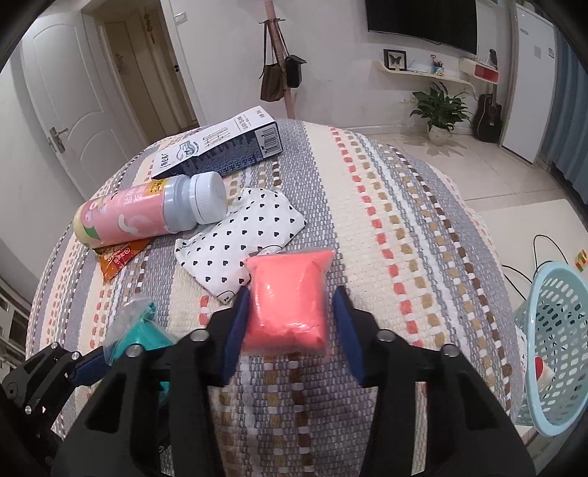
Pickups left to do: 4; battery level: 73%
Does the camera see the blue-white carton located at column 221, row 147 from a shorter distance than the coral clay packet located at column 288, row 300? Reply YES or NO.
NO

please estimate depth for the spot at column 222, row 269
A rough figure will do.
0.14 m

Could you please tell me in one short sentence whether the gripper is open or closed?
The gripper is open, with its two fingers apart.

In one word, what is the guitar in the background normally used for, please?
Music

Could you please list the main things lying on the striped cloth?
Coral packet, pink bottle, blue-and-white box, white patterned pouch, orange wrapper

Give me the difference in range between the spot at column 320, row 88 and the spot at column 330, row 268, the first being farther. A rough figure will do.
1.25 m

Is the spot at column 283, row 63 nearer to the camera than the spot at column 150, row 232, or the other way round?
the spot at column 150, row 232

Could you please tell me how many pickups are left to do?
There are 4 pickups left to do.

